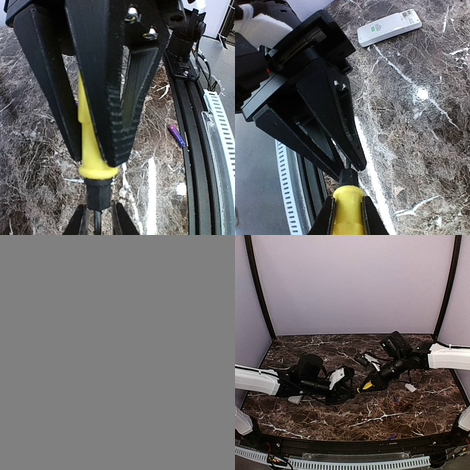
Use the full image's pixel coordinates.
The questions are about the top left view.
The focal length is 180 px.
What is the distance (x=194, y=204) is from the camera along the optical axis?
9.13 inches

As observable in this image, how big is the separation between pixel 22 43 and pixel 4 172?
0.732 ft

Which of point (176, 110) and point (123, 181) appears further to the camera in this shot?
point (176, 110)

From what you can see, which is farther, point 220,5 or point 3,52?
point 220,5

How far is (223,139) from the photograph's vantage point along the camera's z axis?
305 mm

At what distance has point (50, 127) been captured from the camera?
0.907ft

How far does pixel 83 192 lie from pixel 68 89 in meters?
0.185

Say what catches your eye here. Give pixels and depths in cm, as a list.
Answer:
- white slotted strip (228, 161): 27.6 cm

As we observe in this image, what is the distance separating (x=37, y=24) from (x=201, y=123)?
32.7cm

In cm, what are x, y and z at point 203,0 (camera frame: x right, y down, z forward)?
(18.7, -23.8, 29.1)

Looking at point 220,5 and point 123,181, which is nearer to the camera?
point 123,181

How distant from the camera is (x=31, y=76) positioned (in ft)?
1.128

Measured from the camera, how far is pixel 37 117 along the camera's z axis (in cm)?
28.4

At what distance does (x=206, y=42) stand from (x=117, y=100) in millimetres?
643

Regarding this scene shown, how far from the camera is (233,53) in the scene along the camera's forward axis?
0.548 metres

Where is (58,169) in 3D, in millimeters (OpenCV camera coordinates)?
(-82, 74, 236)

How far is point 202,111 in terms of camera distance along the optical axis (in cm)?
34.4

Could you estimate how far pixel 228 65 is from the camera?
48.5 cm
